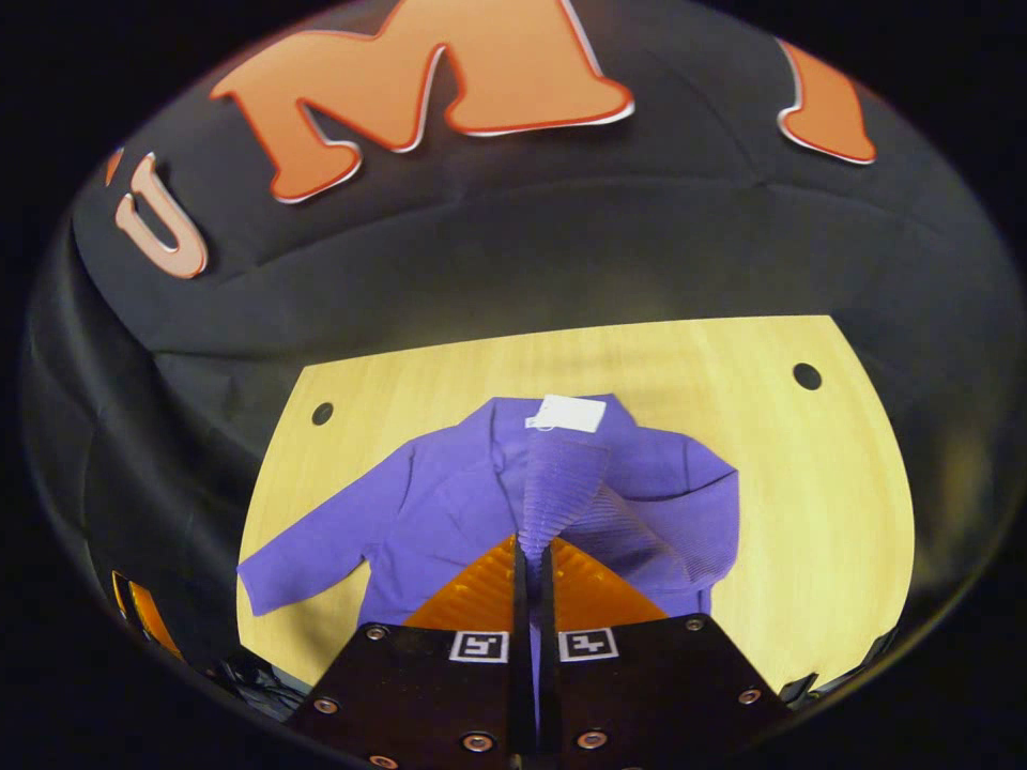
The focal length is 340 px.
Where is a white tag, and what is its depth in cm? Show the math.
Location: (567, 413)
Opposite edges: (537, 411), (603, 416)
Apparent size = √((603 − 537)² + (416 − 411)²) = 66 px
Real size ≈ 9.2 cm
Distance from the camera = focal length × real size / apparent size = 340 × 9.2 / 66 = 47.4 cm
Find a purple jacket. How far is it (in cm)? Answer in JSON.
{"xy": [454, 504], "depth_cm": 40.9}
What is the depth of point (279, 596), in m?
0.35
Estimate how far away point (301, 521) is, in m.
0.44
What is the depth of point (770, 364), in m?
0.45
